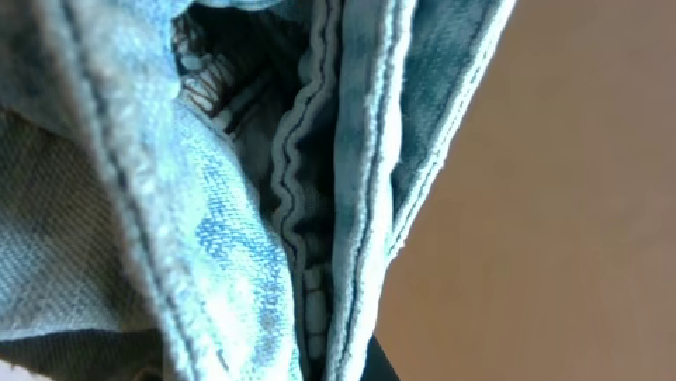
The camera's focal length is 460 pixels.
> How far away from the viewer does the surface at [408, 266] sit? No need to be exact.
36 cm
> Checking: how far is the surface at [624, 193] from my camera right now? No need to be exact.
23 cm
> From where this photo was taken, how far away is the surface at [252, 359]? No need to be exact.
7 cm
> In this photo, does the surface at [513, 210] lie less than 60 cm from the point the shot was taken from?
Yes
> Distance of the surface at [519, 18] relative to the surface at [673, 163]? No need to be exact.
9 cm
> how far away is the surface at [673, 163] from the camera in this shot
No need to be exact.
21 cm
